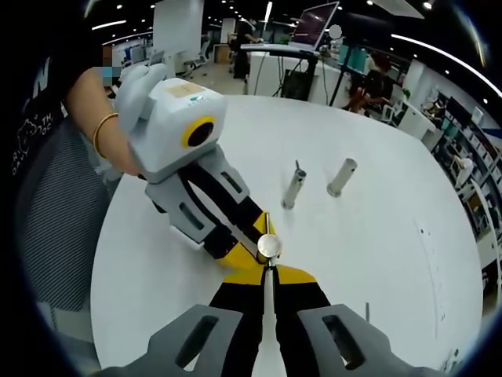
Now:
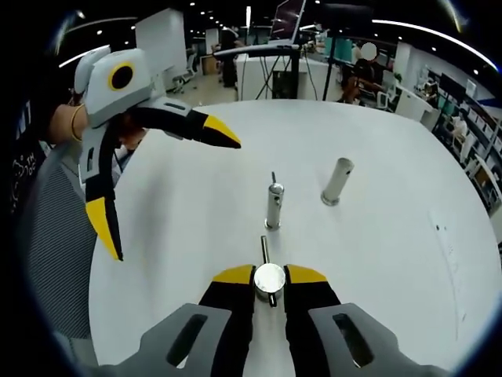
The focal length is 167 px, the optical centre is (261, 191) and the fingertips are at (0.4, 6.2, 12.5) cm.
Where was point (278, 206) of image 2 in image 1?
[299, 187]
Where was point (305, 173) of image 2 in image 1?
[314, 167]
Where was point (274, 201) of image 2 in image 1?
[298, 182]
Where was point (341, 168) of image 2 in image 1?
[347, 165]
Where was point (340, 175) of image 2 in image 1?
[346, 171]
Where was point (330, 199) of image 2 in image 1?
[334, 190]
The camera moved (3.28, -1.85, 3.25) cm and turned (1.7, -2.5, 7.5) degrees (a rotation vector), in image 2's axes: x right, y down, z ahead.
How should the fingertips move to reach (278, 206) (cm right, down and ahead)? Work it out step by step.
In image 1: (299, 187)
Lens distortion: small
With the camera's turn undone = (299, 187) rotated by (-1.7, 2.5, -7.5) degrees = (306, 186)
Disparity in x = 306 - 278 = 28 px
Pixels from centre = 306 - 261 = 45 px
Depth = (focal length × move right - pixels from centre × move ahead) / disparity = (167 × 3.28 - 45 × 3.25) / 28 = (547.76 - 146.25) / 28 = 401.51 / 28 = 14.3 cm
Right of the camera = (x - centre x) × depth / focal length = (278 - 261) × 14.3 / 167 = 1.5 cm
Down from the camera = (y - centre y) × depth / focal length = (206 - 191) × 14.3 / 167 = 1.3 cm
Offset = (right, down, depth) - fingertips = (1.5, 1.3, 14.3) - (0.4, 6.2, 12.5) = (1.1, -4.9, 1.8) cm
Would closing now pinch that exact spot? no
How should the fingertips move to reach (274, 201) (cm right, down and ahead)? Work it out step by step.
In image 1: (298, 182)
Lens distortion: small
With the camera's turn undone = (298, 182) rotated by (-1.7, 2.5, -7.5) degrees = (304, 182)
Disparity in x = 304 - 274 = 30 px
Pixels from centre = 304 - 261 = 43 px
Depth = (focal length × move right - pixels from centre × move ahead) / disparity = (167 × 3.28 - 43 × 3.25) / 30 = (547.76 - 139.75) / 30 = 408.01 / 30 = 13.6 cm
Right of the camera = (x - centre x) × depth / focal length = (274 - 261) × 13.6 / 167 = 1.1 cm
Down from the camera = (y - centre y) × depth / focal length = (201 - 191) × 13.6 / 167 = 0.8 cm
Offset = (right, down, depth) - fingertips = (1.1, 0.8, 13.6) - (0.4, 6.2, 12.5) = (0.7, -5.4, 1.1) cm
Would closing now pinch that exact spot? no
